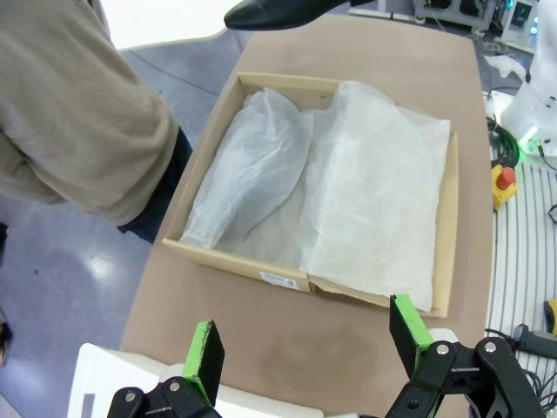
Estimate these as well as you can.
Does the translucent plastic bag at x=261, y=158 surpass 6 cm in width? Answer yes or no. yes
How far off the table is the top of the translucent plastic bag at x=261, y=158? Its top is 12.5 cm up.
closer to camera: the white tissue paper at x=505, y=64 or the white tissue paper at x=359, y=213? The nearer one is the white tissue paper at x=359, y=213.
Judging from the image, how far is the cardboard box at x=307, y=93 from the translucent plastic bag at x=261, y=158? The distance is about 16.9 cm.
